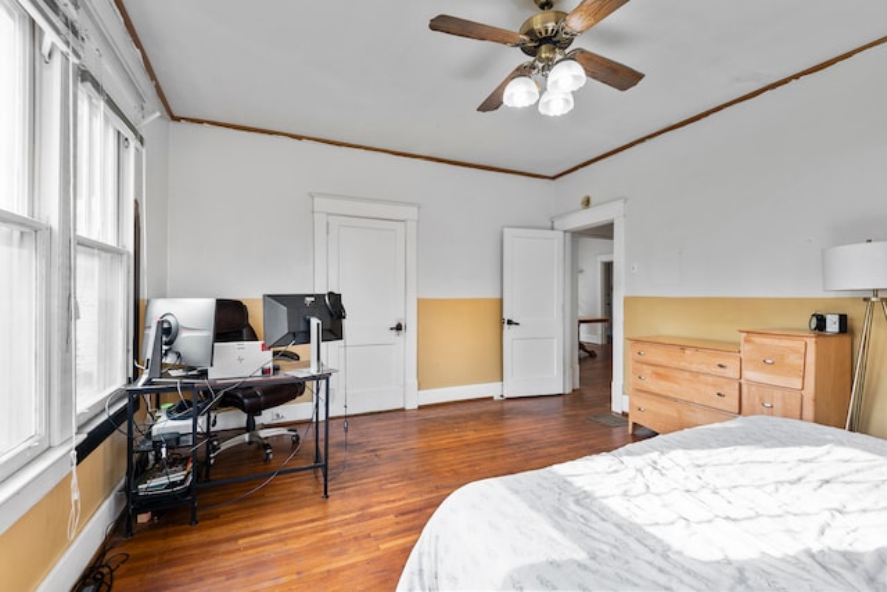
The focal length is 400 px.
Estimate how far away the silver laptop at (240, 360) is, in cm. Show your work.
Edge pixels: (211, 361), (273, 358)
Physical size ≈ 35.9 cm
Apparent size = √((273 - 211)² + (361 - 358)²) = 62 px
Distance from the camera = focal length · physical size / apparent size = 400 · 35.9 / 62 = 231.6 cm
